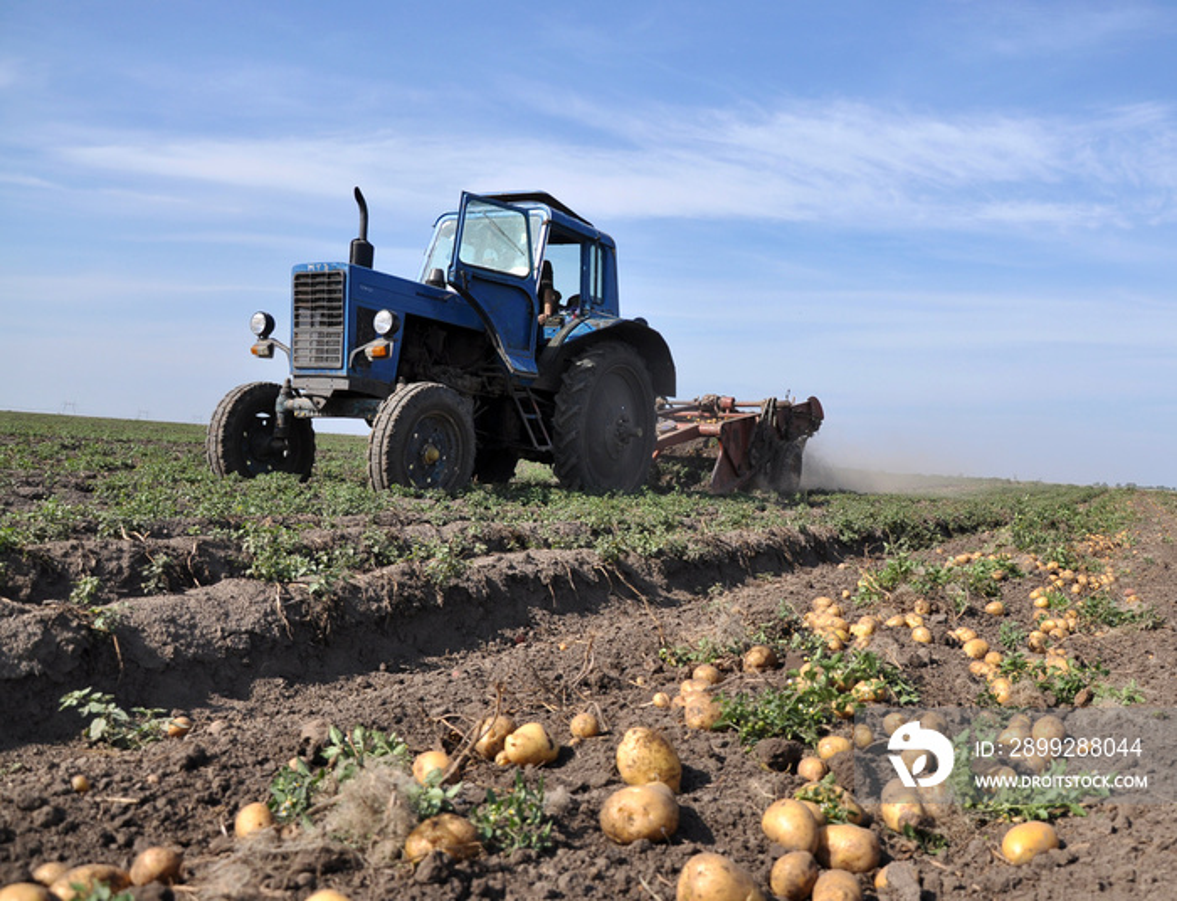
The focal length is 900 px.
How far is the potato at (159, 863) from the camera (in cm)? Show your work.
Opposite edges: (130, 866), (181, 866)
True size ≈ 13.0 cm
Apparent size = 181 - 130 = 51 px
Depth = focal length × true size / apparent size = 900 × 13.0 / 51 = 229.4 cm
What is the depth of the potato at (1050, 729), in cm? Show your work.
Opposite edges: (1031, 728), (1065, 728)
True size ≈ 12.4 cm
Apparent size = 1065 - 1031 = 34 px
Depth = focal length × true size / apparent size = 900 × 12.4 / 34 = 328.2 cm
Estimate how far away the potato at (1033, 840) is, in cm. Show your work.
Opposite edges: (1002, 854), (1054, 828)
True size ≈ 17.0 cm
Apparent size = √((1054 - 1002)² + (854 - 828)²) = 58 px
Depth = focal length × true size / apparent size = 900 × 17.0 / 58 = 263.8 cm
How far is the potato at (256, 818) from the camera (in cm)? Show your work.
Opposite edges: (233, 829), (272, 812)
True size ≈ 12.0 cm
Apparent size = √((272 - 233)² + (829 - 812)²) = 43 px
Depth = focal length × true size / apparent size = 900 × 12.0 / 43 = 251.2 cm
